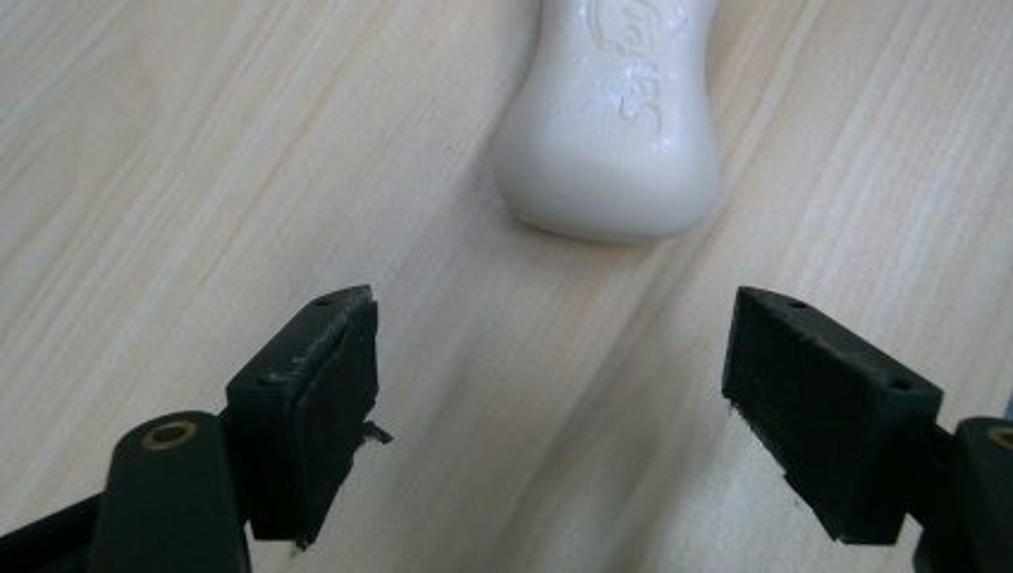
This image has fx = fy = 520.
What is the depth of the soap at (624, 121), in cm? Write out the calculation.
Actual span ≈ 4.6 cm
Edge pixels: (502, 121), (710, 121)
Span in pixels = 710 − 502 = 208 px
Distance from the camera = focal length × actual span / span in pixels = 520 × 4.6 / 208 = 11.5 cm
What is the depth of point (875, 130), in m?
0.14
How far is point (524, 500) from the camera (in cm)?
12.6
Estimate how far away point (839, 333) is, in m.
0.08
